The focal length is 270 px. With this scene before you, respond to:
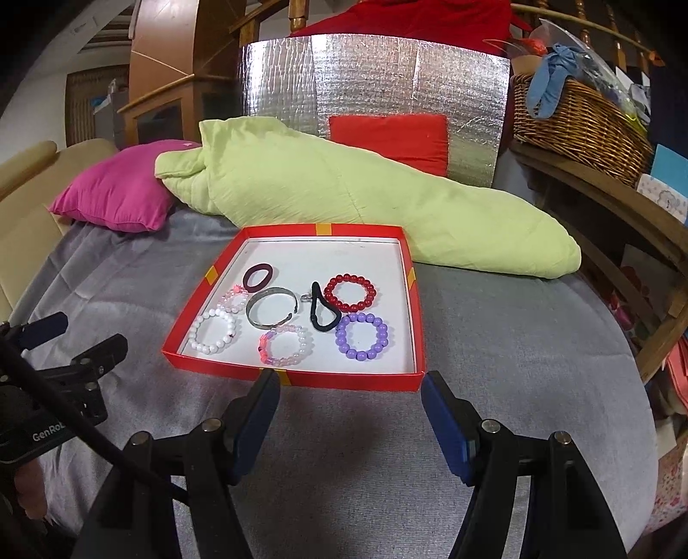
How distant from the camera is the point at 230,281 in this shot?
0.351 metres

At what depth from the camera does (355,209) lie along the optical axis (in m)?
0.396

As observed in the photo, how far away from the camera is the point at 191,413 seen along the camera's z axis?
200mm

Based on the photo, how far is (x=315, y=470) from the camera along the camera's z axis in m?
0.174

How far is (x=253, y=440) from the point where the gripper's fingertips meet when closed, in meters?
0.063

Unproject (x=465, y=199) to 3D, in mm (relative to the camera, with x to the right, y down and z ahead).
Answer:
(199, -176, 393)

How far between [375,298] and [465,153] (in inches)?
31.07

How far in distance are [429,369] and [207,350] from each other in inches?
9.18

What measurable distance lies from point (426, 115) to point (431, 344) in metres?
0.842

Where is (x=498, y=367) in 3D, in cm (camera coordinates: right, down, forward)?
(16.5, 7.0, 25.1)

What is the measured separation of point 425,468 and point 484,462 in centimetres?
14.0

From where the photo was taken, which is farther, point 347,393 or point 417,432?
point 347,393

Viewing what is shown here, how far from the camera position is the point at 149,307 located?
0.304m

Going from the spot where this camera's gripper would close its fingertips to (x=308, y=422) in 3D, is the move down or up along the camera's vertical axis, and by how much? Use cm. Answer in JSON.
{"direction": "down", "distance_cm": 6.4}

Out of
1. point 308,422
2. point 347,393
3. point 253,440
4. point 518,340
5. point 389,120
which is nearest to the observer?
point 253,440

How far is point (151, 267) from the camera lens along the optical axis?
39.1 centimetres

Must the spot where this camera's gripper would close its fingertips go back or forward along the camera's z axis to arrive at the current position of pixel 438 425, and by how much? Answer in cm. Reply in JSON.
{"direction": "back", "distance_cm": 3.9}

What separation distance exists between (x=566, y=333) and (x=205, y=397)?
46.5 centimetres

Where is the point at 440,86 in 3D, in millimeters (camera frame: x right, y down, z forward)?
(317, -746, 638)

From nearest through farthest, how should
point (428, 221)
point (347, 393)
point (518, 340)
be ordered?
1. point (347, 393)
2. point (518, 340)
3. point (428, 221)

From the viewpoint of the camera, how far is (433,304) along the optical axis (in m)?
0.329

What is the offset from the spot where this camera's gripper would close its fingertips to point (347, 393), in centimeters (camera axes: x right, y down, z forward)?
(-0.2, 4.4, 9.9)

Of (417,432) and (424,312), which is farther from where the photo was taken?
(424,312)

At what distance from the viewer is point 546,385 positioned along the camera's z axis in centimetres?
22.9

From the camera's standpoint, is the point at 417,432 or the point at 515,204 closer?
the point at 417,432

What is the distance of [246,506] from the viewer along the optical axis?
0.144m

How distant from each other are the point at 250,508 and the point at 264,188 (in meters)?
0.423
